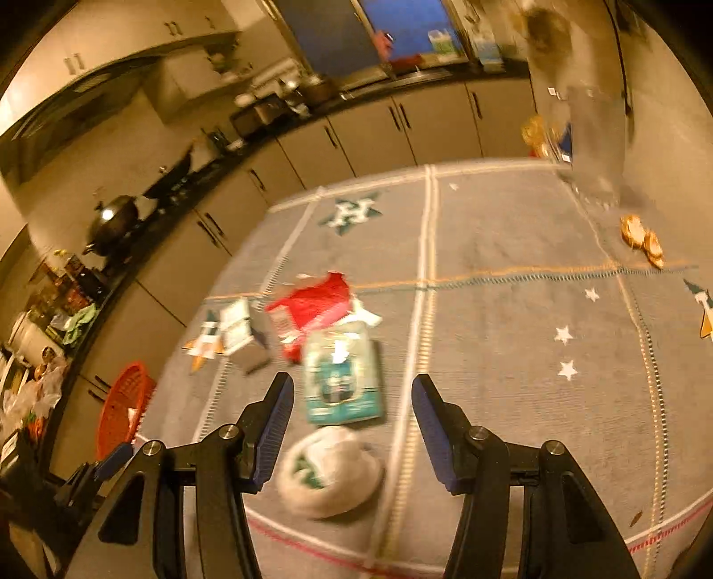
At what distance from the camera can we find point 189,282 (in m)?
0.939

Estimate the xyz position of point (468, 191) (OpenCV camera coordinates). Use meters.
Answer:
(0.160, -0.159, 0.326)

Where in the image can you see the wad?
(330,472)

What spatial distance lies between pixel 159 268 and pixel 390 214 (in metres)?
0.883

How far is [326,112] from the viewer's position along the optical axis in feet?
3.868

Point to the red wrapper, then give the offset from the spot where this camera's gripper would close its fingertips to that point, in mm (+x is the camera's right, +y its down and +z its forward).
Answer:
(314, 305), offset (-37, -38, 140)

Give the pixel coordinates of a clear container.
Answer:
(597, 143)

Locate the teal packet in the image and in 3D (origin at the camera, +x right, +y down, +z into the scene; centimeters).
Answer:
[341,379], at (-0.7, 5.2, 19.4)

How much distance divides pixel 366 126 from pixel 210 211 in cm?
88.0

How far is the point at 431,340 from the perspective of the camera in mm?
214

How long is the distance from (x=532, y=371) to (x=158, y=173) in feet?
5.972

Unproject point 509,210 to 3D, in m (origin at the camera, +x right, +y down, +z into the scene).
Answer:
(0.190, -0.117, 0.275)

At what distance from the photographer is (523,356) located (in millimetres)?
173

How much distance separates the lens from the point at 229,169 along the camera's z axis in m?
1.084

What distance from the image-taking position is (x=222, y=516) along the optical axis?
4.3 centimetres

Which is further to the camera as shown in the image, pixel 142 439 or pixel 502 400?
pixel 142 439

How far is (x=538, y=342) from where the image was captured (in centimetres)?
17.3

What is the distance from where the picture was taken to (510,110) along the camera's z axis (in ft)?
2.858

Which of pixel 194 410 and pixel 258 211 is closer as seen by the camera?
pixel 194 410

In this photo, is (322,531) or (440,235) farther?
(440,235)

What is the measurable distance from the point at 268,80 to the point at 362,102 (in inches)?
38.88
